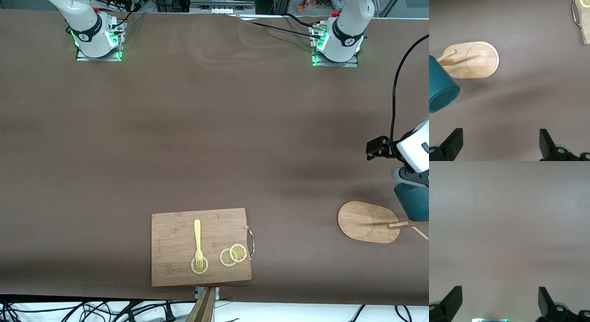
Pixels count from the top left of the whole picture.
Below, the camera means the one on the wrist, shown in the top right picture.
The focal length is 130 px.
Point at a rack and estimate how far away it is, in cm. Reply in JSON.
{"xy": [472, 60], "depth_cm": 48.9}
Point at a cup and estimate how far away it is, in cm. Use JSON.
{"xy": [429, 84], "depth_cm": 24.1}
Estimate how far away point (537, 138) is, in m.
0.55
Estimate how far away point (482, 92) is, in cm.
51.8
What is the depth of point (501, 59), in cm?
49.7
